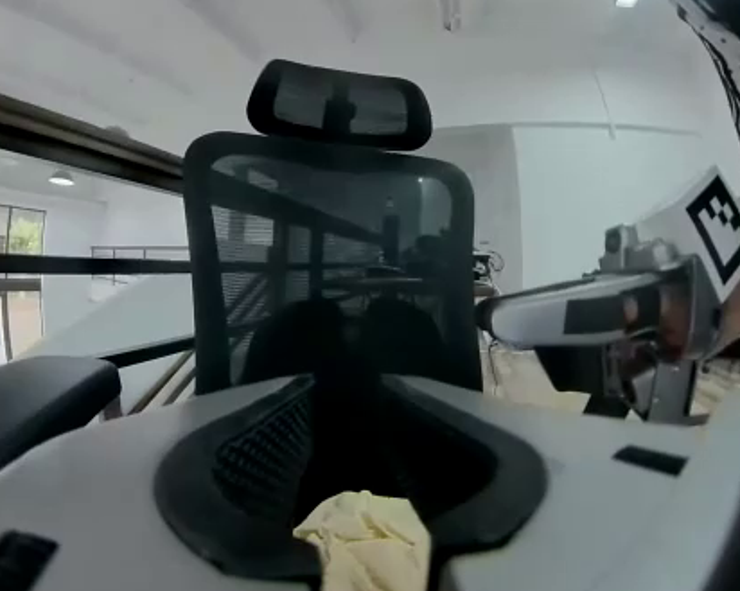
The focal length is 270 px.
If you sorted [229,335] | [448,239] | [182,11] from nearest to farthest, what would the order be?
[229,335]
[448,239]
[182,11]

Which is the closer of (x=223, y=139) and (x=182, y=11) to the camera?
(x=223, y=139)

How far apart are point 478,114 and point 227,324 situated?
113.27 inches

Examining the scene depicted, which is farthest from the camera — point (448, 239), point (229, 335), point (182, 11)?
point (182, 11)

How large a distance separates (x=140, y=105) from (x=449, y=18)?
5.047 metres

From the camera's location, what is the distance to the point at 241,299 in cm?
36.0

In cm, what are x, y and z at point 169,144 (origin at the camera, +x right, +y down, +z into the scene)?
(-351.1, -251.9, 347.6)

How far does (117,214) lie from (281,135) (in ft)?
22.786

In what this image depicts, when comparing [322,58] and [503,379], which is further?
[322,58]

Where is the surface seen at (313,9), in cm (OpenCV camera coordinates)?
(-58.7, -321.9, 197.1)

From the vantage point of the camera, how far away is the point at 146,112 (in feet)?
10.402

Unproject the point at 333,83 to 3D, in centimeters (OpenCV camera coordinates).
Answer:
(-6.9, -42.8, 43.8)

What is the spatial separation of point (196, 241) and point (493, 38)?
11.405 feet

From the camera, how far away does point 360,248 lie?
448 millimetres

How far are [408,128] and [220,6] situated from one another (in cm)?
364.0

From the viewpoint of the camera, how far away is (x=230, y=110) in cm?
302.1

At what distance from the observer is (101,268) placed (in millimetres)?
341

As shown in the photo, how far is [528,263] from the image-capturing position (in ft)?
7.696

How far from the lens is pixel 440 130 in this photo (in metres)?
2.357

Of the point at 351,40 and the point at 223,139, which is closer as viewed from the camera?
the point at 223,139

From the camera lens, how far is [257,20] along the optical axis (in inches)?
80.18

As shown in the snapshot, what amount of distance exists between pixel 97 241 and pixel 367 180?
8.012m

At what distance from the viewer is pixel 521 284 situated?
2.383m
